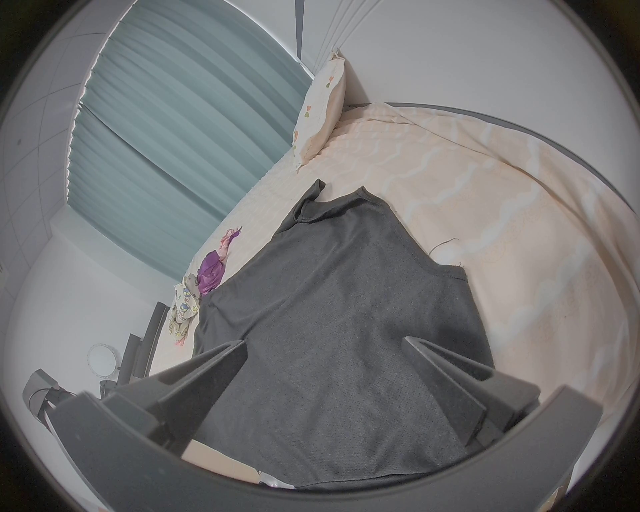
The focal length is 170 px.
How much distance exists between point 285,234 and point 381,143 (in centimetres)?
29.2

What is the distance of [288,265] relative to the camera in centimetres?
29.1

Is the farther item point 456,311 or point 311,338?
point 311,338

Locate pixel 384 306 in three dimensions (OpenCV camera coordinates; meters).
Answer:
(0.060, 0.046, 0.150)

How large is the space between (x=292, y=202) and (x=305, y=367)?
0.39m

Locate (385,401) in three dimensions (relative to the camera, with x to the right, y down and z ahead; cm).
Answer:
(5.1, 11.2, 10.4)

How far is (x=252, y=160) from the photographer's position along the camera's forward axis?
1399 millimetres

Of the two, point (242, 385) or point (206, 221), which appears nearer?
point (242, 385)

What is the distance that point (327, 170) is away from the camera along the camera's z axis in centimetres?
42.4

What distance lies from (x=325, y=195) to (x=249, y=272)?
0.24 metres

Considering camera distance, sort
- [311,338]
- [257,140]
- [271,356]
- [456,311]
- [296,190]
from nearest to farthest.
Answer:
[456,311], [311,338], [271,356], [296,190], [257,140]

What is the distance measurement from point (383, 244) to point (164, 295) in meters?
3.27

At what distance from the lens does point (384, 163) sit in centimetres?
28.3

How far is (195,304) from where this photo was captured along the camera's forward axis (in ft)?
1.80

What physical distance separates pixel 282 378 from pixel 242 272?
0.937 ft

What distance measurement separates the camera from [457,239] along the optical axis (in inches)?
5.30

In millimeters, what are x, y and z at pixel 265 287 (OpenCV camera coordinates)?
(-97, 56, 303)

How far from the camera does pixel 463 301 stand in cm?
10.0

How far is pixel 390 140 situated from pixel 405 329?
14.58 inches

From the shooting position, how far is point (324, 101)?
0.44 metres

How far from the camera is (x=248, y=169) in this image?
145.3cm

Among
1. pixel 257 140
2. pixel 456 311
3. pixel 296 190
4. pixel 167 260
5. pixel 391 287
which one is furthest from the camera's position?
pixel 167 260

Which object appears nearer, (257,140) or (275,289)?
(275,289)
